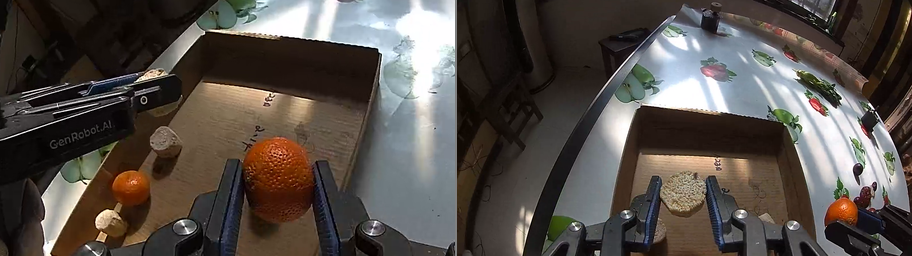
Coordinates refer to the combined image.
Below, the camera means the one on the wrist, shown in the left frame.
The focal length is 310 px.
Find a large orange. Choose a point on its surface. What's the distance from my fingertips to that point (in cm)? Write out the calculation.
Where the fingertips would meet: at (276, 172), depth ≈ 12.9 cm
Large orange: at (279, 178), depth ≈ 11.2 cm
Ahead = object depth - fingertip depth = 11.2 - 12.9 = -1.7 cm
Right of the fingertips ≈ 0.1 cm
Down from the fingertips ≈ -0.2 cm
Distance = √(ahead² + right² + down²) = √((-1.7)² + 0.1² + (-0.2)²) = 1.7 cm
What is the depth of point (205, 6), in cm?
205.2
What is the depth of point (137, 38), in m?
1.71
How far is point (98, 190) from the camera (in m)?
0.25
